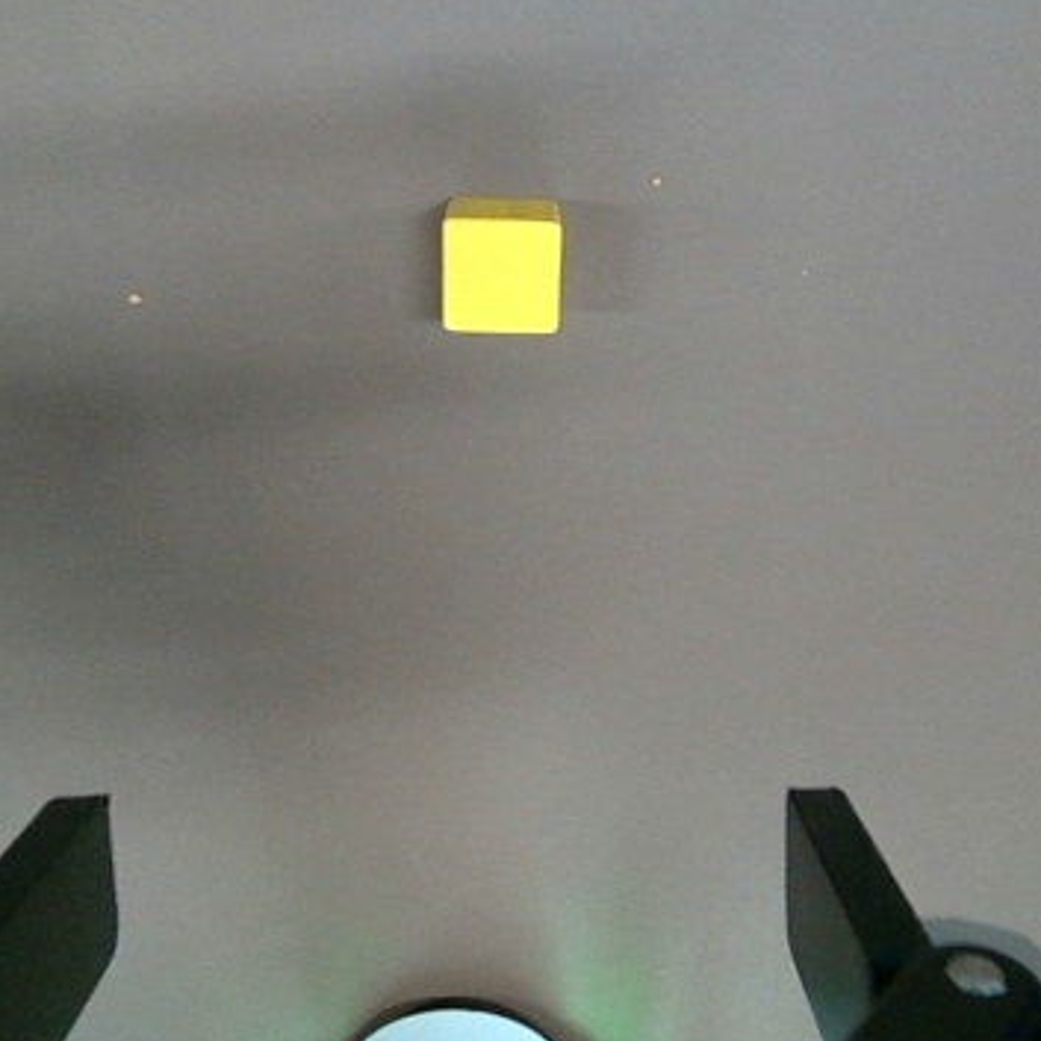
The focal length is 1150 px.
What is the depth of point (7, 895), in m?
0.123
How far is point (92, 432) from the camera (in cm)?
56.7
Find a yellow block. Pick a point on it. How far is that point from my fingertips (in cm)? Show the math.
Where the fingertips would meet: at (451, 812), depth ≈ 16.4 cm
Yellow block: at (502, 246), depth ≈ 48.5 cm
Forward = object depth - fingertip depth = 48.5 - 16.4 = 32.1 cm
Right of the fingertips ≈ 0.1 cm
Down from the fingertips ≈ -12.4 cm
Straight-line distance = √(forward² + right² + down²) = √(32.1² + 0.1² + (-12.4)²) = 34.4 cm
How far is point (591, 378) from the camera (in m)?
0.556
